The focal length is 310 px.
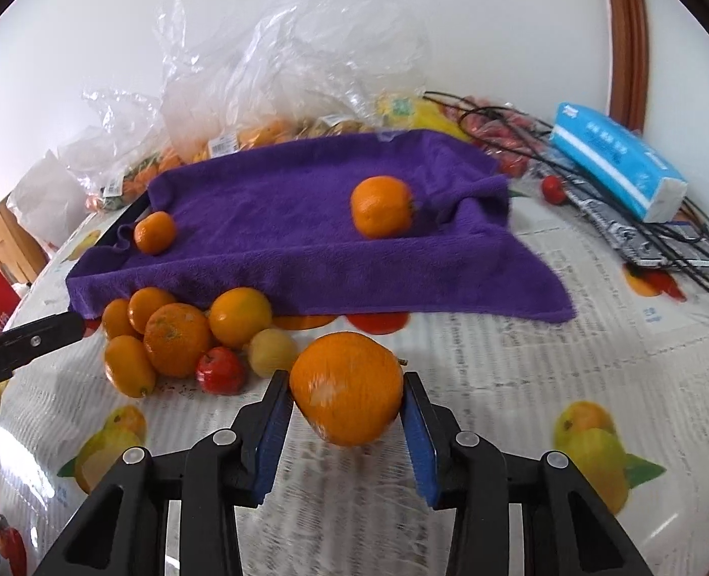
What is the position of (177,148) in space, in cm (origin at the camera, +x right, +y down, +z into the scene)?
(-24.4, -19.8, 35.1)

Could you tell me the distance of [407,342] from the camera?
155mm

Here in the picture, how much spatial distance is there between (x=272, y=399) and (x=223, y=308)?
75mm

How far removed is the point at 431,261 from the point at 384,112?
10.26 inches

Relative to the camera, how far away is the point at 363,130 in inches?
13.33

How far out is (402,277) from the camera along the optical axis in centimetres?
15.6

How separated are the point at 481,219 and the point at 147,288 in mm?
205

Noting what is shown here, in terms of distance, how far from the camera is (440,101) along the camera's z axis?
366mm

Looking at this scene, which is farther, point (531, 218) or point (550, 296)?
point (531, 218)

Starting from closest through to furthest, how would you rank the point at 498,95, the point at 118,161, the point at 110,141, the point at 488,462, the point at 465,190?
the point at 488,462
the point at 465,190
the point at 110,141
the point at 118,161
the point at 498,95

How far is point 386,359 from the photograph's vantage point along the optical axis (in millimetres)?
100

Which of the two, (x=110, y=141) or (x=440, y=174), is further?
(x=110, y=141)

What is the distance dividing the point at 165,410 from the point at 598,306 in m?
0.26

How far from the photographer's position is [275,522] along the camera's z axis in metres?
0.09

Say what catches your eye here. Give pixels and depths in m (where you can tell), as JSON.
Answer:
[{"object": "blue tissue pack", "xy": [612, 160]}, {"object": "small red fruit", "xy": [220, 369], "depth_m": 0.133}, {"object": "purple towel", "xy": [289, 220], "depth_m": 0.242}]

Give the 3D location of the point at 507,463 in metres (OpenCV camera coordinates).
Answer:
(0.041, 0.046, 0.066)

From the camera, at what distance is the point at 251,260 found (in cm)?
15.8

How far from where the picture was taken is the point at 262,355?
13.7 cm
